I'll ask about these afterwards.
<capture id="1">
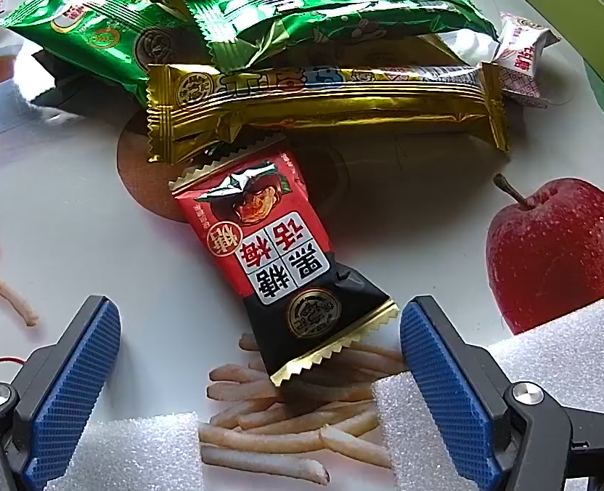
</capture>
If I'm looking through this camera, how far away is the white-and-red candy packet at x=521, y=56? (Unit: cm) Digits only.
16.2
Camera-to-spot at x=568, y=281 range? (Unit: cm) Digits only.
13.6
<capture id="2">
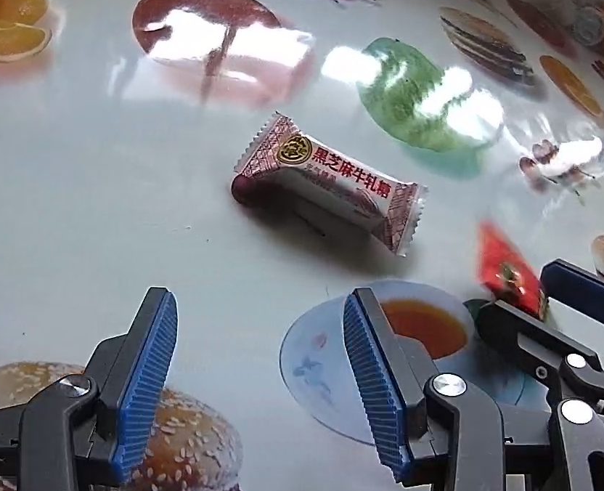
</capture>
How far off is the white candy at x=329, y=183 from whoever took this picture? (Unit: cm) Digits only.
16.7
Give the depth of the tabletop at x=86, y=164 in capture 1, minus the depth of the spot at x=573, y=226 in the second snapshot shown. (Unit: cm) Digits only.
-9.4
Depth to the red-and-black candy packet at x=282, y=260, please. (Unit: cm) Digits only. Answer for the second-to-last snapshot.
11.7
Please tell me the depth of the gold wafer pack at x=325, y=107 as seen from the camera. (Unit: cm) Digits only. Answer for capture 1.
13.1
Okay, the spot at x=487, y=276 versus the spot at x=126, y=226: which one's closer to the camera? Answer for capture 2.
spot at x=126, y=226
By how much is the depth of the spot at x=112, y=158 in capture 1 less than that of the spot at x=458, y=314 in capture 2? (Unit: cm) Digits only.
3.5
